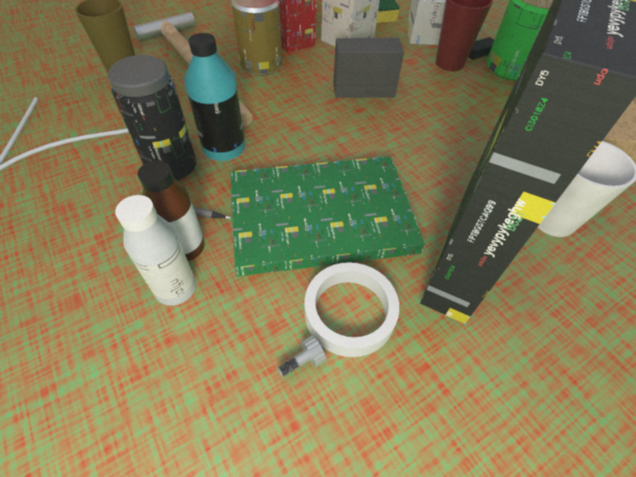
Q: the depth at the cup at [459, 31]?
(A) 42.1 cm
(B) 65.9 cm
A: (B) 65.9 cm
Q: I need to know: is pixel [440, 324] nearer the camera than pixel [66, 138] is?
(A) No
(B) Yes
A: (B) Yes
Q: Along the viewing direction, how far away is the bottle at [214, 100]?
(A) 174.0 cm
(B) 92.6 cm
(C) 49.3 cm
(D) 327.0 cm
A: (C) 49.3 cm
Q: How much distance separates the camera from pixel [387, 32]?
(A) 22.3 cm
(B) 151.2 cm
(C) 42.2 cm
(D) 79.9 cm
A: (D) 79.9 cm
